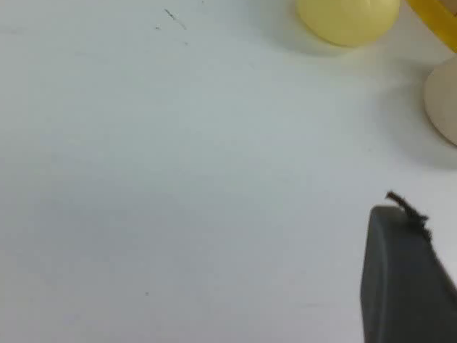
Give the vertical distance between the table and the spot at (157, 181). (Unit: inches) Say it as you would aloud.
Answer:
zero inches
